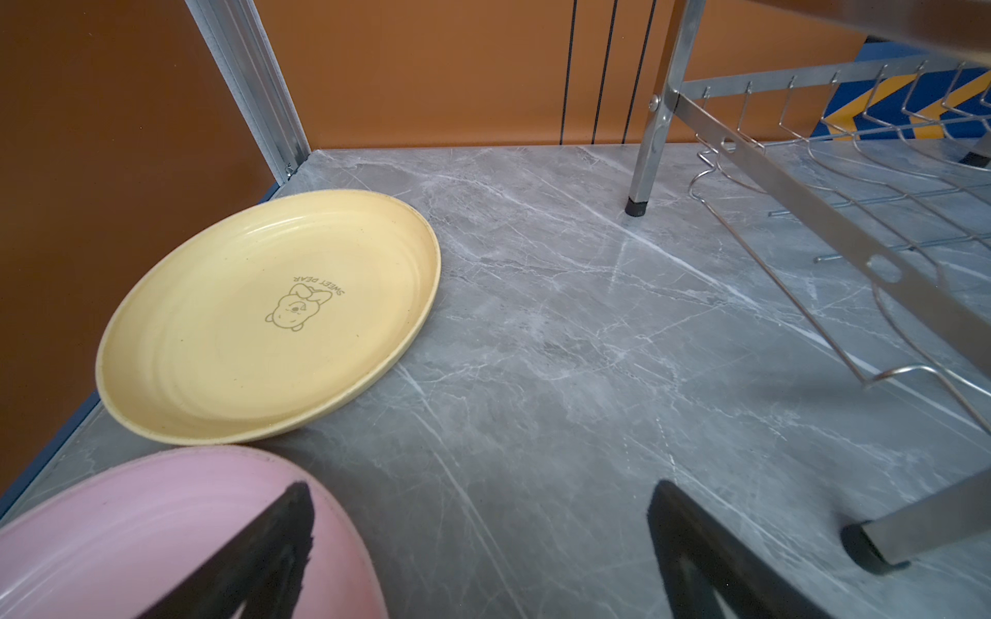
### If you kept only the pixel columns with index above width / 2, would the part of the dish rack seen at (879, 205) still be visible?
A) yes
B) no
A) yes

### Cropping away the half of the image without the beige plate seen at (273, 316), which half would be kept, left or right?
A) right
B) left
B) left

